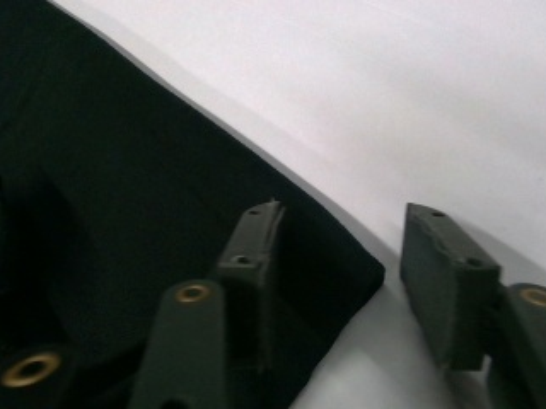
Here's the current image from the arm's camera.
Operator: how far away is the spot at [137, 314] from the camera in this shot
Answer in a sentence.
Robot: The spot at [137, 314] lies at roughly 11.2 centimeters from the camera.
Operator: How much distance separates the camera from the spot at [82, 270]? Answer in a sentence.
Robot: The photo places the spot at [82, 270] at a depth of 14.1 centimeters.
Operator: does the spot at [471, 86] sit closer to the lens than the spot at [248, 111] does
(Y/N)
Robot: Y
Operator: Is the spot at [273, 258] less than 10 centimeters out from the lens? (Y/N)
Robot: Y
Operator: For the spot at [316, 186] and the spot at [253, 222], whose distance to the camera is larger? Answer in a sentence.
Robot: Between the spot at [253, 222] and the spot at [316, 186], the one that lies farther from the camera is the spot at [316, 186].
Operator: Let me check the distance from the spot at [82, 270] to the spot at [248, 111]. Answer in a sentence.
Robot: The distance from the spot at [82, 270] to the spot at [248, 111] is 8.5 centimeters.
